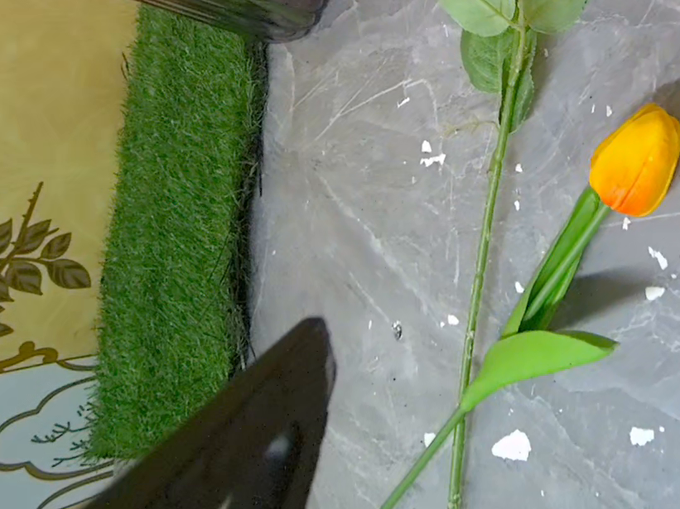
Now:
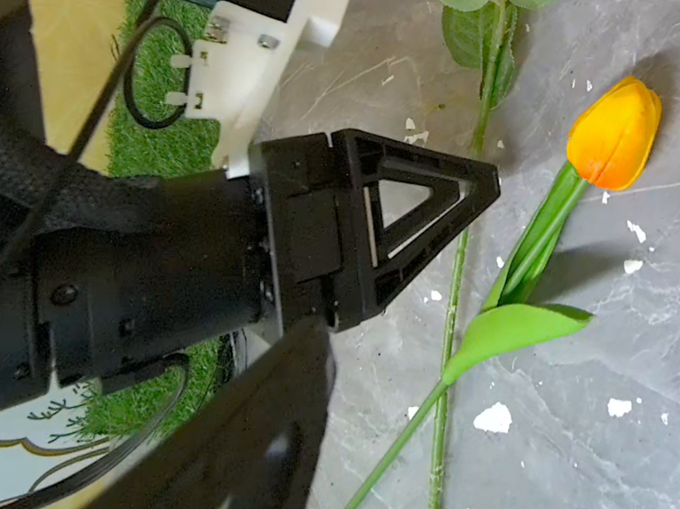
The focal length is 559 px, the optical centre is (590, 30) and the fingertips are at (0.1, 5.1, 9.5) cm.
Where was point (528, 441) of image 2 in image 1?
[547, 470]
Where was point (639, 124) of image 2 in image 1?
[661, 151]
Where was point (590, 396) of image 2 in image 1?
[611, 424]
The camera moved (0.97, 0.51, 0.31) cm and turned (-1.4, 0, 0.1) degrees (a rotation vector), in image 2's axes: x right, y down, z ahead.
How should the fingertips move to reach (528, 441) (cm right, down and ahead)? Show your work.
Match in image 1: (547, 470)
Lens distortion: small
With the camera's turn undone = (547, 470) rotated by (1.4, 0, -0.1) degrees = (549, 448)
Disparity in x = 549 - 528 = 21 px
Pixels from centre = 549 - 590 = -41 px
Depth = (focal length * move right - pixels from centre * move ahead) / disparity = (559 * 0.97 - (-41) * 0.31) / 21 = (542.23 - (-12.71)) / 21 = 554.94 / 21 = 26.4 cm
Right of the camera ≈ -3.0 cm
Down from the camera ≈ 18.2 cm
Offset = (right, down, depth) - fingertips = (-3.0, 18.2, 26.4) - (0.1, 5.1, 9.5) = (-3.1, 13.1, 16.9) cm
Is that point where the fingertips would close? no
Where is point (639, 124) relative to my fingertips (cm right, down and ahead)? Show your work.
Match in image 1: (661, 151)
Lens distortion: small
With the camera's turn undone = (661, 151) rotated by (1.4, 0, -0.1) degrees = (661, 137)
Disparity in x = 661 - 639 = 22 px
Pixels from centre = 661 - 590 = 71 px
Depth = (focal length * move right - pixels from centre * move ahead) / disparity = (559 * 0.97 - 71 * 0.31) / 22 = (542.23 - 22.01) / 22 = 520.22 / 22 = 23.6 cm
Right of the camera ≈ 2.0 cm
Down from the camera ≈ 3.7 cm
Offset = (right, down, depth) - fingertips = (2.0, 3.7, 23.6) - (0.1, 5.1, 9.5) = (1.9, -1.4, 14.1) cm
Is that point where the fingertips would close? no
